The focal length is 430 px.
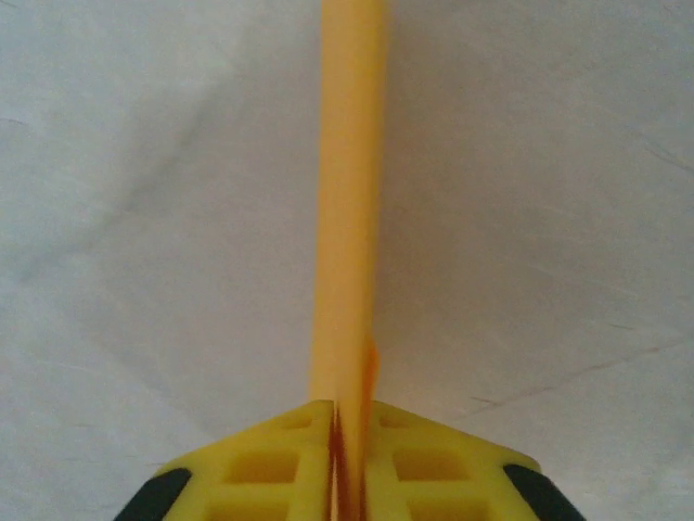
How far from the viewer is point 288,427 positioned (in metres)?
0.078

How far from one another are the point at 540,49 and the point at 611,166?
42 millimetres

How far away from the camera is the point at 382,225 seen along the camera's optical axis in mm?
150

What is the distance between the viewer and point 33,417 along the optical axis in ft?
0.724

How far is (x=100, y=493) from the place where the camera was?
0.683 ft

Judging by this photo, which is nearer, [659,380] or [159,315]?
[659,380]

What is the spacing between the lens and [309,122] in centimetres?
15.6

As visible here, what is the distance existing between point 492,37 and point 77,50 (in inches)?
7.07

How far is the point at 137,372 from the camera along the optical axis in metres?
0.194

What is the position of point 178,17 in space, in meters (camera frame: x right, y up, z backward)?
(-0.066, 0.100, -0.172)

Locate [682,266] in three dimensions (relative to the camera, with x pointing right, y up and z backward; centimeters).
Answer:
(9.8, -0.1, -12.1)

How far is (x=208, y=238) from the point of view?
0.175 metres

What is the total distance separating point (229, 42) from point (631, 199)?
0.151 meters

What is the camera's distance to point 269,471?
0.072 meters

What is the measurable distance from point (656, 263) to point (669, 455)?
0.058 m

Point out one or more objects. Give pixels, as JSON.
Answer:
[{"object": "folded paper", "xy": [347, 218]}]

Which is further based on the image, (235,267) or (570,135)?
(235,267)
